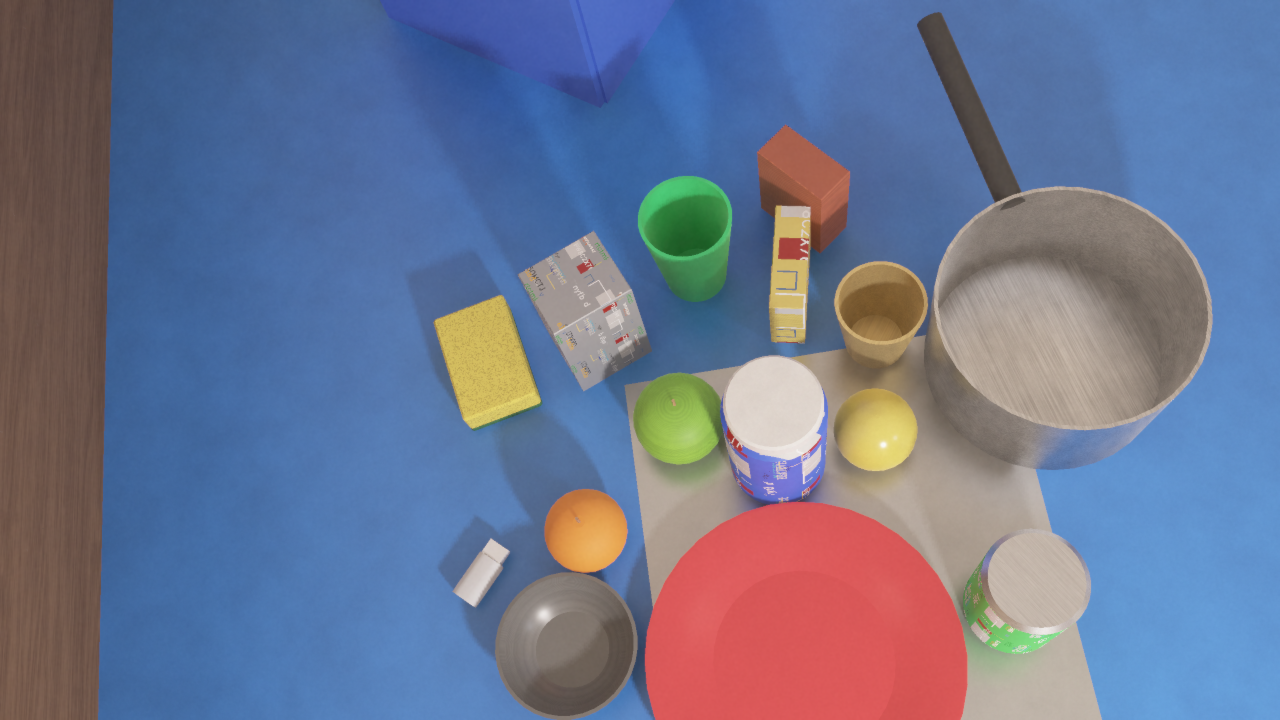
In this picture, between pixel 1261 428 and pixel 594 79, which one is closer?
pixel 1261 428

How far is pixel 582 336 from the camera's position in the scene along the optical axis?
3.037 ft

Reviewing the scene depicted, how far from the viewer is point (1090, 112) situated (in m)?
1.052

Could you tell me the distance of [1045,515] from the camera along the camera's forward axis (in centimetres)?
92.6

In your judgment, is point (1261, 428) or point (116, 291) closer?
point (1261, 428)

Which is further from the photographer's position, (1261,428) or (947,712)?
(1261,428)

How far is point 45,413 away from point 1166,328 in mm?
936

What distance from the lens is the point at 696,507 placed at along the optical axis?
0.966 metres

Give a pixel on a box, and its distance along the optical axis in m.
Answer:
(804, 184), 0.952 m

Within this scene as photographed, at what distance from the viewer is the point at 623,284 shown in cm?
90.5

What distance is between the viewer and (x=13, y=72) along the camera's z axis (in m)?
1.035

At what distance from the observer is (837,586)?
3.029ft

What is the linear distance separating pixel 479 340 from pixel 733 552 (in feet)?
0.947

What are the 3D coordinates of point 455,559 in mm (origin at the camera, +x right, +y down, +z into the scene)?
(-156, 169, 978)

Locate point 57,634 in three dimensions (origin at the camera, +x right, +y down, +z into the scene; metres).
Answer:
(-0.472, 0.223, 0.936)

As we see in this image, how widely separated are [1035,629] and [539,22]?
0.655 metres

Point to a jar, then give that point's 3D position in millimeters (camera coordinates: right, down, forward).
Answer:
[775, 429], at (96, 49, 821)

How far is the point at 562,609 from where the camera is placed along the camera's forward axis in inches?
37.18

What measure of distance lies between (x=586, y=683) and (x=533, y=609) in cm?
7.3
